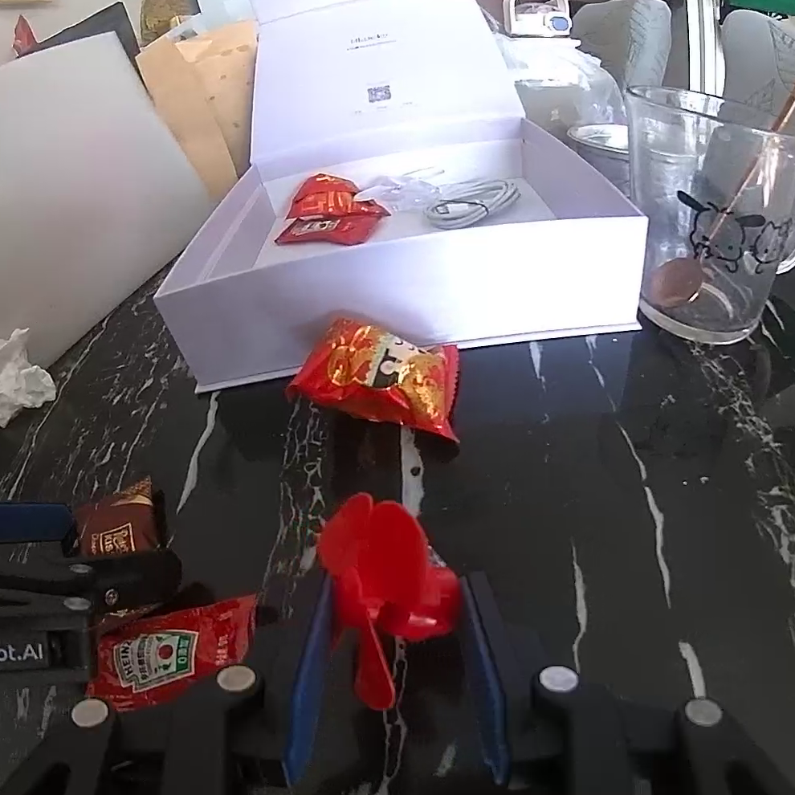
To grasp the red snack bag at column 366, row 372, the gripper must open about 3cm.
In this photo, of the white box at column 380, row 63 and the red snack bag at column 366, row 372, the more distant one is the white box.
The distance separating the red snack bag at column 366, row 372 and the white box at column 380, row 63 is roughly 35cm.
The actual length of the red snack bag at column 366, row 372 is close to 6cm.
